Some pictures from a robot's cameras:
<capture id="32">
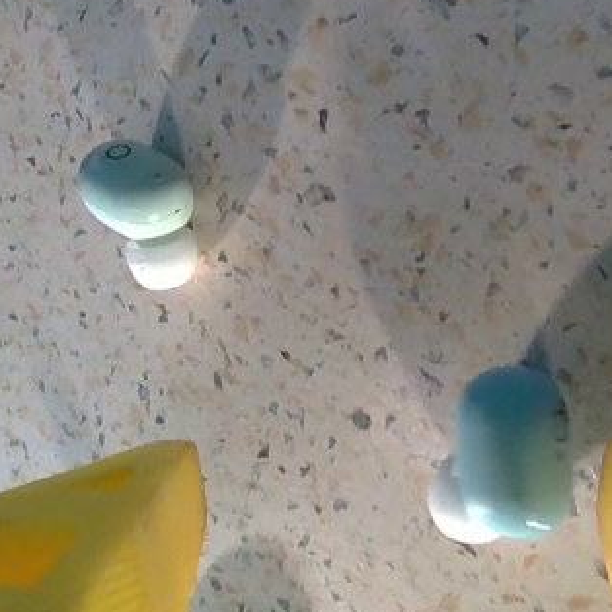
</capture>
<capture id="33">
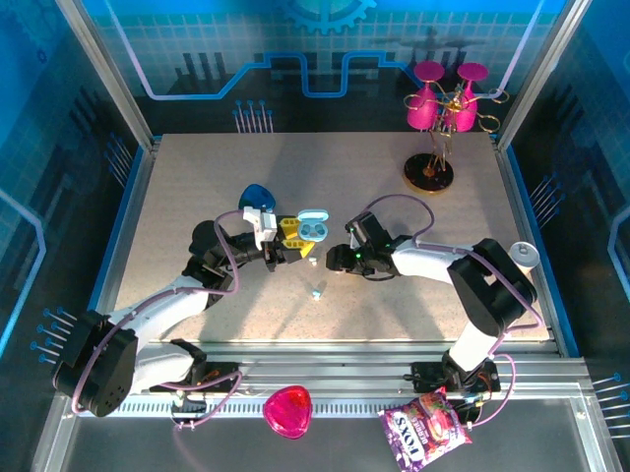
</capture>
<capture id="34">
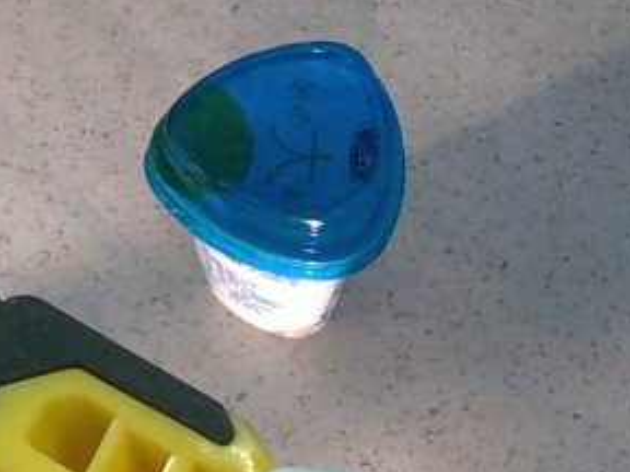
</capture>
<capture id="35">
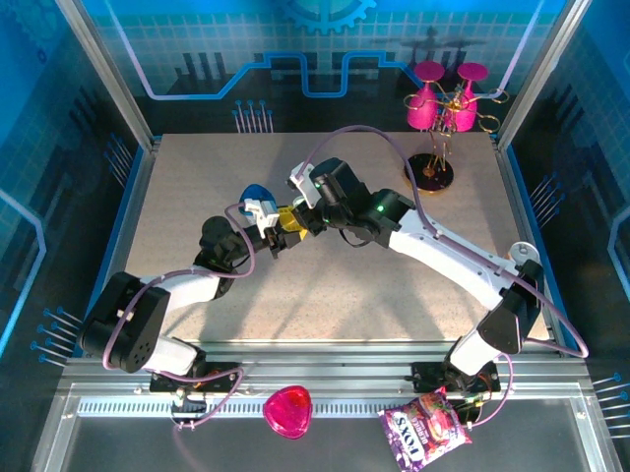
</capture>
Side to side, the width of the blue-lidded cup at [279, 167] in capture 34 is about 89 millimetres.
